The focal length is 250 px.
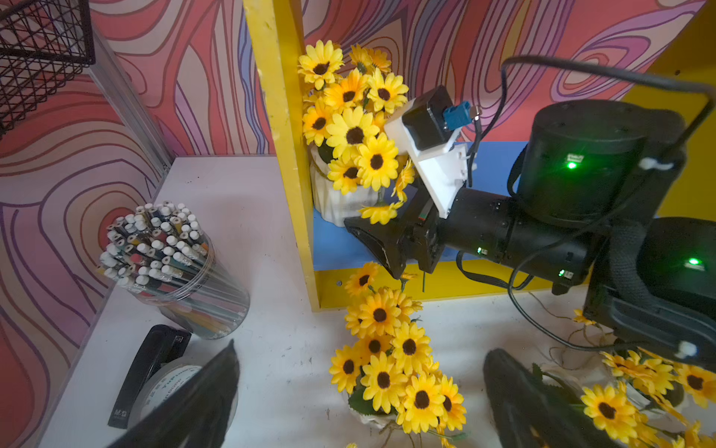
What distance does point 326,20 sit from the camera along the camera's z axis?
43.5cm

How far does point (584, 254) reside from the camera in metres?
0.179

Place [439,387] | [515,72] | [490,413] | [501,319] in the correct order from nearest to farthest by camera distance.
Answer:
1. [439,387]
2. [490,413]
3. [501,319]
4. [515,72]

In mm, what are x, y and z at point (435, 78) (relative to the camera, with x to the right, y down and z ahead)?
(164, -285, 537)

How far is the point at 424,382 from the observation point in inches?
7.98

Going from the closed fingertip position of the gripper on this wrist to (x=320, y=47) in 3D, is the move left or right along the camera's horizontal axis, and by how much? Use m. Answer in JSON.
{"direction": "left", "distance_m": 0.031}

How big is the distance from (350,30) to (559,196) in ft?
1.449

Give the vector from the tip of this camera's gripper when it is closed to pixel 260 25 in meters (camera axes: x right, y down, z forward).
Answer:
(-0.043, -0.129, 0.013)

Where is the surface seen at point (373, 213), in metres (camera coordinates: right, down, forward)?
(0.014, -0.006, 0.247)

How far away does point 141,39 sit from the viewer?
1.370 ft

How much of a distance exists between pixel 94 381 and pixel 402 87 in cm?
49.5

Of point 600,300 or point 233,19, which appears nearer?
point 600,300

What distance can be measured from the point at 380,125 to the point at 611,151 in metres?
0.144

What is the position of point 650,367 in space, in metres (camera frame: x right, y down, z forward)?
(0.296, 0.140, 0.254)

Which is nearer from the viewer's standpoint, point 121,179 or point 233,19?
point 233,19

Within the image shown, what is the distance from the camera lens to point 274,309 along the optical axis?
388 mm

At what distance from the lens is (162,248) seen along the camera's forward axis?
227 mm

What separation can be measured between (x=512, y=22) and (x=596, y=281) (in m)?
0.506

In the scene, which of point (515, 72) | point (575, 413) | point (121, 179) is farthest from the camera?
point (515, 72)

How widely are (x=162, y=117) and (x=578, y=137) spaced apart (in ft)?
2.186

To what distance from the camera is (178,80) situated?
470 millimetres

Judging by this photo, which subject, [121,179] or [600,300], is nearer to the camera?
[600,300]

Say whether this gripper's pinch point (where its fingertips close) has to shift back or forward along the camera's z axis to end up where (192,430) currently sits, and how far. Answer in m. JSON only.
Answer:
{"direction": "back", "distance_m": 0.024}

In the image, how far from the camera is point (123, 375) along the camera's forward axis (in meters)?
0.328

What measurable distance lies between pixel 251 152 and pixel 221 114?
9.7cm

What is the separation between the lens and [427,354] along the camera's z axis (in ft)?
0.681

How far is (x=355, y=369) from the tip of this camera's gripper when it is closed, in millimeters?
163
